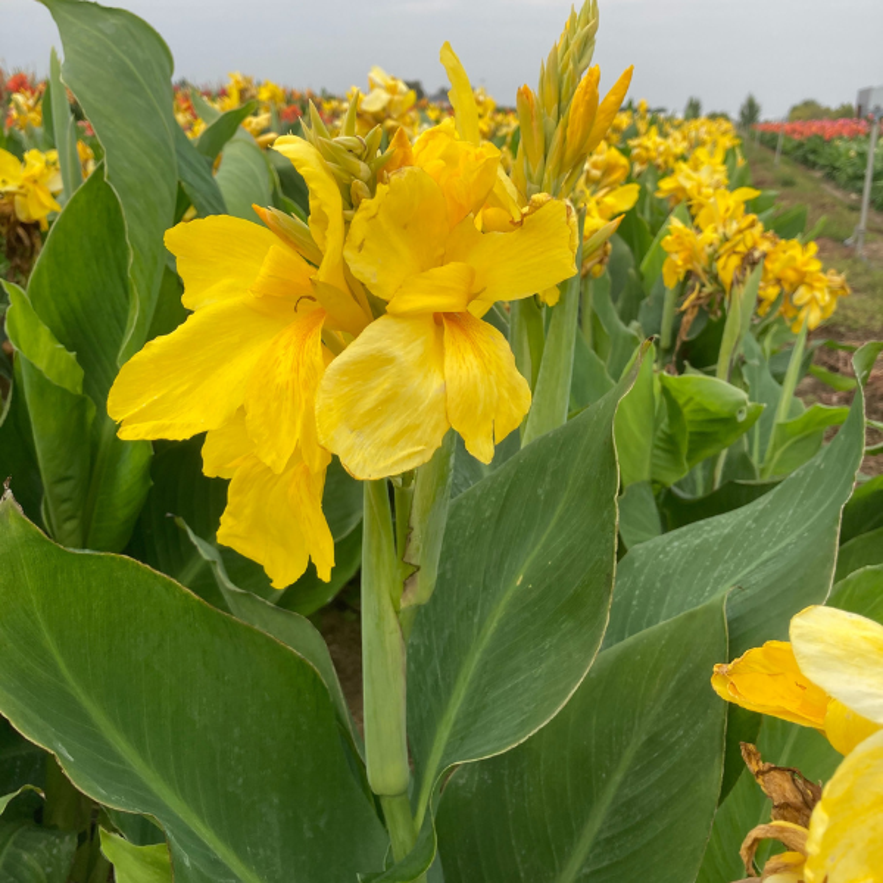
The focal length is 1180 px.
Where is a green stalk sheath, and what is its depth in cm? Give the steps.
Location: (383, 651)
Edge pixels: (374, 483), (389, 795)
Size in the image = √((389 − 374)² + (795 − 483)²) = 312 px
Physical size ≈ 11.9 cm
Depth = focal length × physical size / size in the image = 1180 × 11.9 / 312 = 45.0 cm
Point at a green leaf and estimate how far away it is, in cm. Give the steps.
Location: (514, 598)
Edge pixels: (421, 818), (629, 377)
Size in the image = √((629 − 421)² + (818 − 377)²) = 488 px
Physical size ≈ 21.4 cm
Depth = focal length × physical size / size in the image = 1180 × 21.4 / 488 = 51.7 cm
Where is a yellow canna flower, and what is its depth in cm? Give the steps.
Location: (253, 368)
Edge pixels: (245, 554), (280, 139)
Size in the image = √((280 − 245)² + (554 − 139)²) = 416 px
Physical size ≈ 13.9 cm
Depth = focal length × physical size / size in the image = 1180 × 13.9 / 416 = 39.4 cm
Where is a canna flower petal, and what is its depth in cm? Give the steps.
Location: (196, 370)
Edge pixels: (119, 428), (289, 302)
Size in the image = √((289 − 119)² + (428 − 302)²) = 212 px
Physical size ≈ 7.0 cm
Depth = focal length × physical size / size in the image = 1180 × 7.0 / 212 = 39.0 cm
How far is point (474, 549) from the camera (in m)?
0.551
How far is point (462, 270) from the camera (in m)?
0.380
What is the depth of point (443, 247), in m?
0.391
